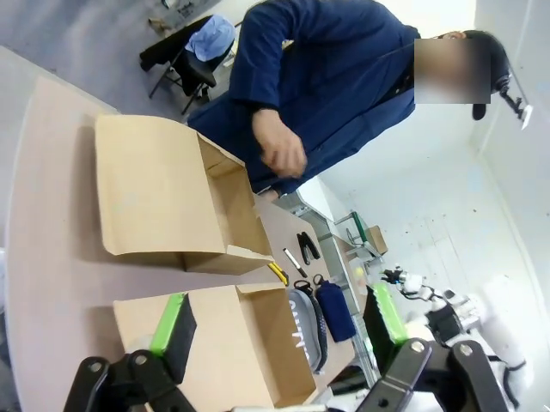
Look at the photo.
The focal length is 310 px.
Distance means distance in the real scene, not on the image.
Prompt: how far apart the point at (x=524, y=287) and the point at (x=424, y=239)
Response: 4.3 feet

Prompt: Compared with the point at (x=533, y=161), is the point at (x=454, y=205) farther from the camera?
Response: Yes

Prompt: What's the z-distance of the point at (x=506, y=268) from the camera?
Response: 8.7 feet

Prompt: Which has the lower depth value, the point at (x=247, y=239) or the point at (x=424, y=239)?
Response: The point at (x=247, y=239)

